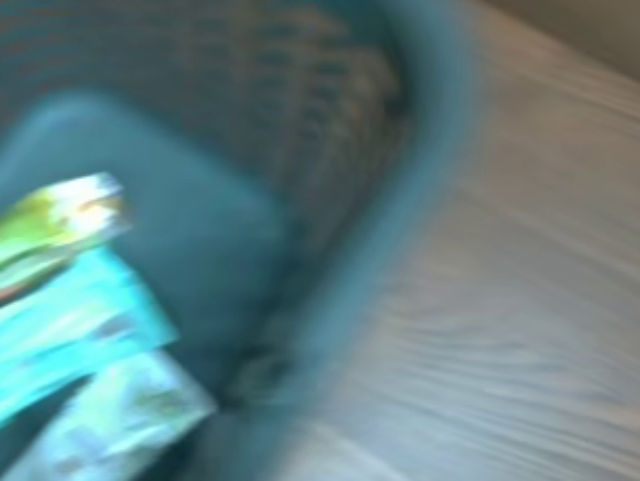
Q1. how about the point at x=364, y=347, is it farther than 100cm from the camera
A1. No

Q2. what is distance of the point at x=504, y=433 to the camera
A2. 50cm

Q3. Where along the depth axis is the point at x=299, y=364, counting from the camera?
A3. 22cm

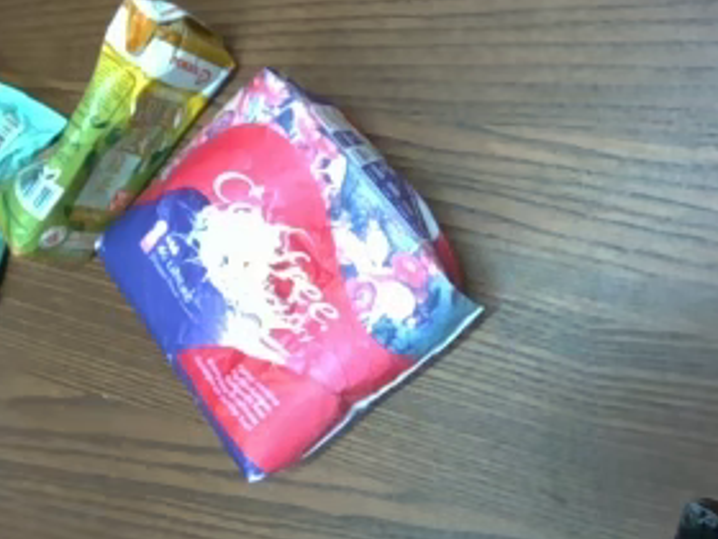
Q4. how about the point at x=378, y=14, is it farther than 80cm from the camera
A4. No

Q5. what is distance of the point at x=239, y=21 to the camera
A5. 41cm

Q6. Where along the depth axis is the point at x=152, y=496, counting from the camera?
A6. 42cm

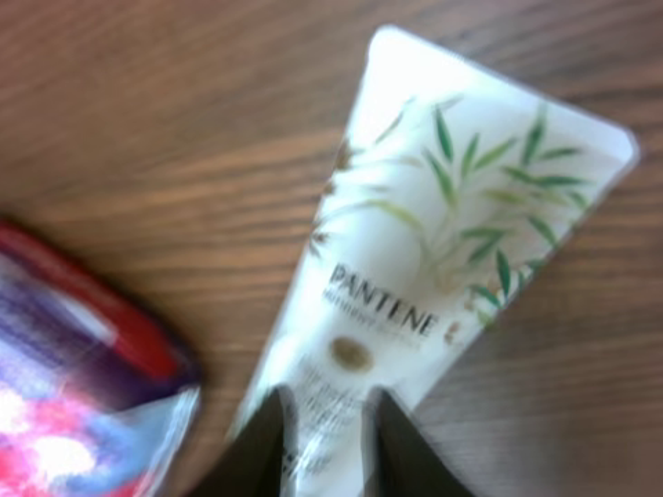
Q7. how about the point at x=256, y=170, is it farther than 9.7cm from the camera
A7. Yes

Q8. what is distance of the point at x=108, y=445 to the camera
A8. 13cm

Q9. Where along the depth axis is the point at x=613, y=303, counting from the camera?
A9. 14cm

